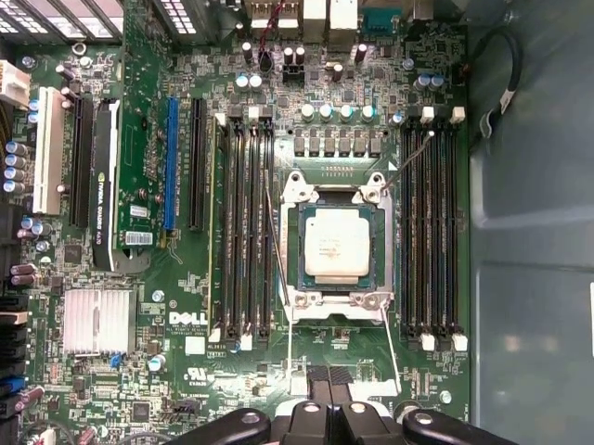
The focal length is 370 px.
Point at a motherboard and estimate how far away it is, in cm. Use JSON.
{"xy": [252, 238], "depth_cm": 24.9}
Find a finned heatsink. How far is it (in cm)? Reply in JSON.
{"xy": [99, 320], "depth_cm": 23.9}
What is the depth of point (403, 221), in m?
0.247
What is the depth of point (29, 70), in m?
0.261
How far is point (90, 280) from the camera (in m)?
0.252
